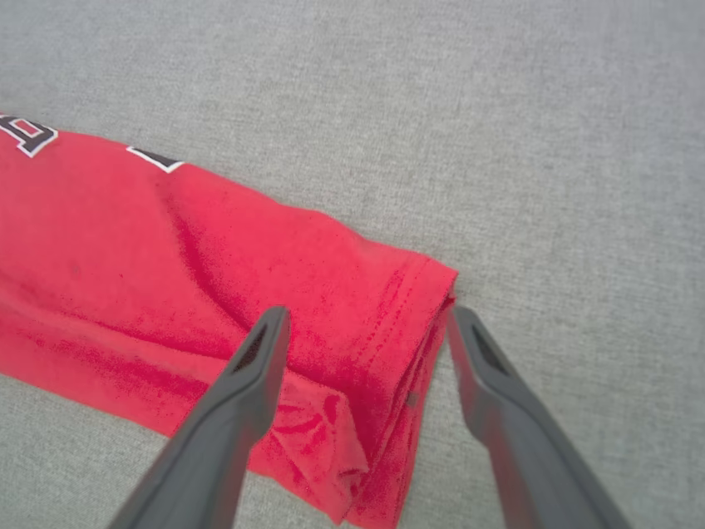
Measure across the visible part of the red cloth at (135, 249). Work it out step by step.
True size ≈ 12.3 cm
Edges: (75, 400), (172, 161)
Size in pixels = √((172 - 75)² + (400 - 161)²) = 258 px
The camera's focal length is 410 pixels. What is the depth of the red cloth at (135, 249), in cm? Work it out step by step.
Depth = focal length · true size / size in pixels = 410 · 12.3 / 258 = 19.5 cm
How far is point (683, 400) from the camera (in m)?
0.147
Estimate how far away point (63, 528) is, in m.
0.181
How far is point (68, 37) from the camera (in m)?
0.278
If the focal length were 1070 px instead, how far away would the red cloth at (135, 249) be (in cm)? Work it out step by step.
Depth = focal length · true size / size in pixels = 1070 · 12.3 / 258 = 51.0 cm
